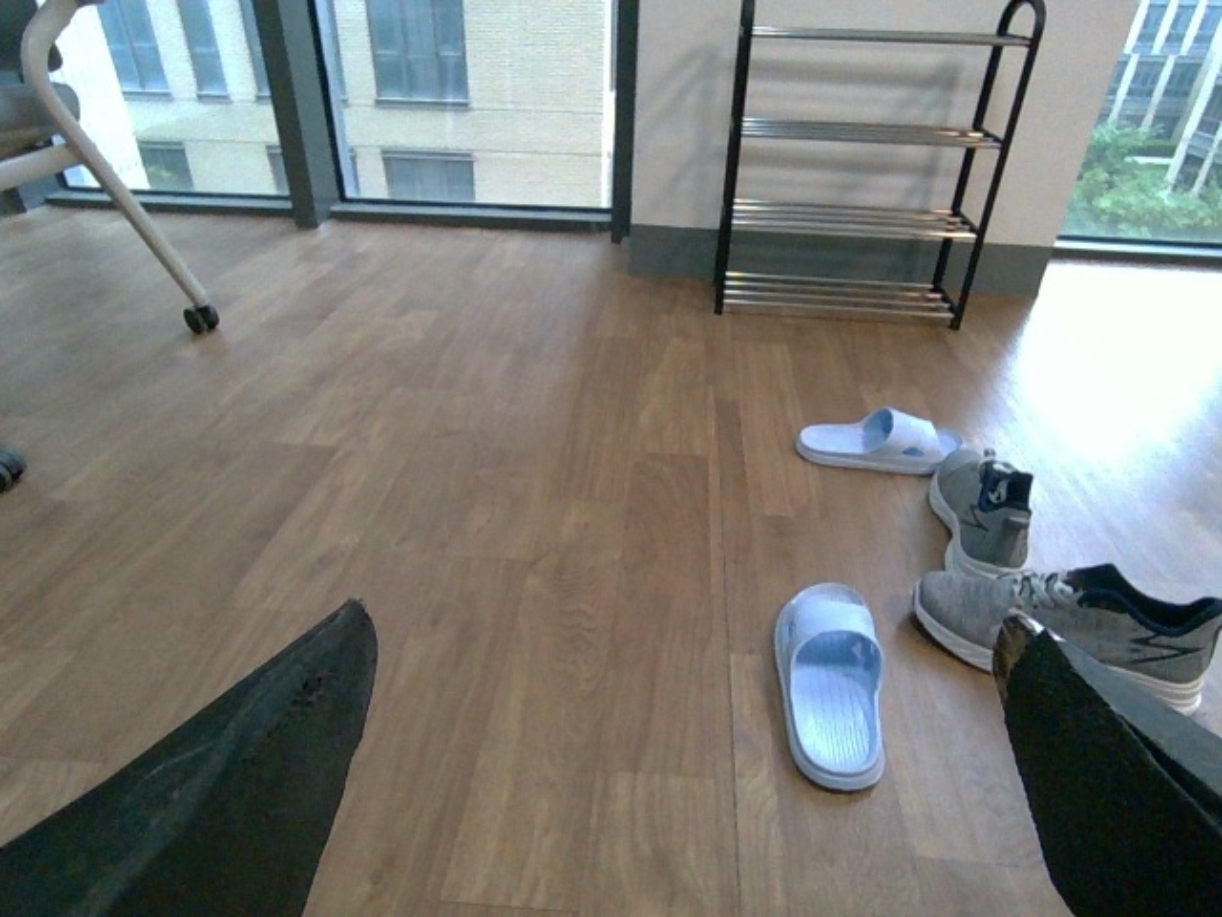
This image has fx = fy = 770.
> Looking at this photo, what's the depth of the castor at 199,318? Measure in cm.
148.8 centimeters
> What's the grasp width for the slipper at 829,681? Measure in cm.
9.7 centimeters
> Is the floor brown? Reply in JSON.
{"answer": "yes"}
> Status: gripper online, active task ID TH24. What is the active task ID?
The active task ID is TH24.
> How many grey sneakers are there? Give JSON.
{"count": 2}
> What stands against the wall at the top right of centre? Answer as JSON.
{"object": "shoe rack"}
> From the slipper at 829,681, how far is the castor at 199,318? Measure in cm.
136.3 centimeters
